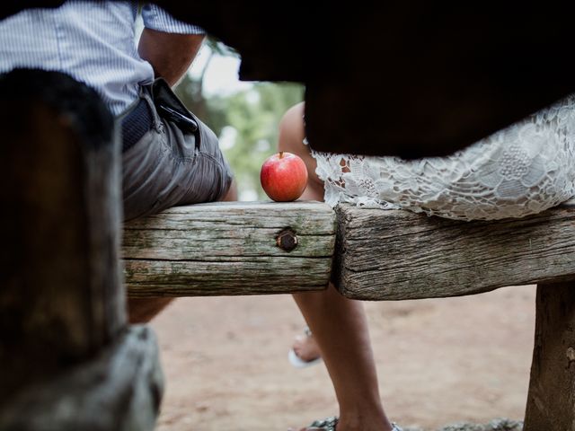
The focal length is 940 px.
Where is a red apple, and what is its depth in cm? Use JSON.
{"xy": [284, 177], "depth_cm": 149.1}
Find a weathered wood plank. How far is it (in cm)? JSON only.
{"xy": [228, 249], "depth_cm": 139.3}
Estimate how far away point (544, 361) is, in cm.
164.2
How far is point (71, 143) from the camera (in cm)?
86.4
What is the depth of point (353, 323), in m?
1.626
